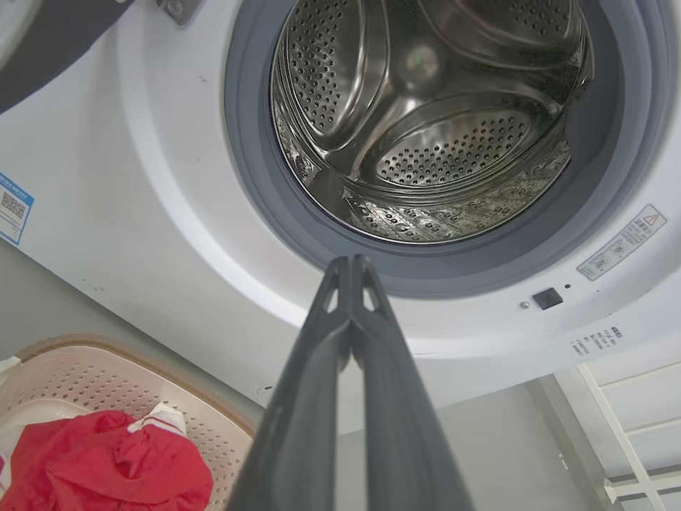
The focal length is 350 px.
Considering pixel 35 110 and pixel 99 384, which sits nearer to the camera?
pixel 35 110

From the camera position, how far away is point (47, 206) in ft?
1.26

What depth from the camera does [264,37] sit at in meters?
0.26

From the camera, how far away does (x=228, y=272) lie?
15.53 inches

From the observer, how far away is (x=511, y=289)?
0.35m

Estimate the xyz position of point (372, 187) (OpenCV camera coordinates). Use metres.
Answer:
(0.067, -0.145, 0.740)

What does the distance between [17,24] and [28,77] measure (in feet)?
0.14

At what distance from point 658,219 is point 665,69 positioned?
0.13m

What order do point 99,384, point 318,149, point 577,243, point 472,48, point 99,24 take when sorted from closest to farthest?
point 99,24
point 577,243
point 99,384
point 472,48
point 318,149

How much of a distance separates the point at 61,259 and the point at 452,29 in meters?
0.65

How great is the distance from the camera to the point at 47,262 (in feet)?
1.48

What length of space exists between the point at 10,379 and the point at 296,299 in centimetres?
26.7

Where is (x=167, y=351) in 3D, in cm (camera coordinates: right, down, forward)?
(-25.4, 14.1, 52.4)

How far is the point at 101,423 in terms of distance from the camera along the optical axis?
383 mm

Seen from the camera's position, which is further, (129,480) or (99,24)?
(129,480)

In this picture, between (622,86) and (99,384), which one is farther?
(99,384)

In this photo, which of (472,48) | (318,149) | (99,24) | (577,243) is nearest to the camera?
(99,24)

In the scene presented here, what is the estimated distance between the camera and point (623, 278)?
0.31m

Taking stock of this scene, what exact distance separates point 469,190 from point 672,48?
486 mm

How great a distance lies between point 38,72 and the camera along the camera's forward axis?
0.707ft

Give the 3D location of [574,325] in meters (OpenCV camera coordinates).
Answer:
(0.239, 0.072, 0.343)

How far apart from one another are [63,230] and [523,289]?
512mm

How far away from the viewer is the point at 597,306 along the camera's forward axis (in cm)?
33.1
